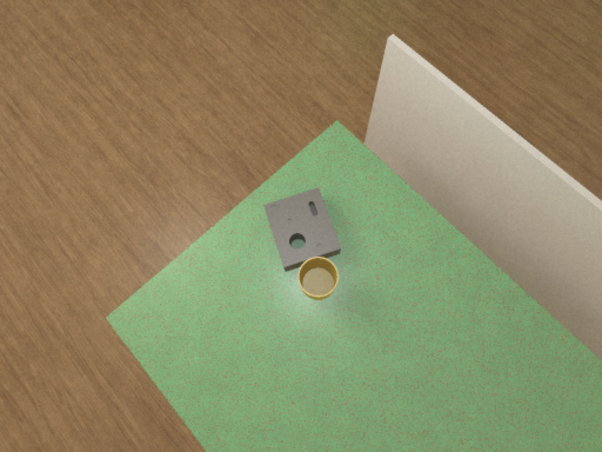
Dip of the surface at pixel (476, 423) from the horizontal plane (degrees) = 0°
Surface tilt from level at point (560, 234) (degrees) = 90°
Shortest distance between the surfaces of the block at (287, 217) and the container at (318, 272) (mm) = 10 millimeters
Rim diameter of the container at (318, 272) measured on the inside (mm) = 93 millimeters
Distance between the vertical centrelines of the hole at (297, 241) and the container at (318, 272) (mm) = 116 millimeters
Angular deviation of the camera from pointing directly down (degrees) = 17°
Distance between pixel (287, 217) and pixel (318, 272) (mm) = 171 millimeters
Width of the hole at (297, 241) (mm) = 44 millimeters
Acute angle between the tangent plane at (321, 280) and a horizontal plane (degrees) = 0°
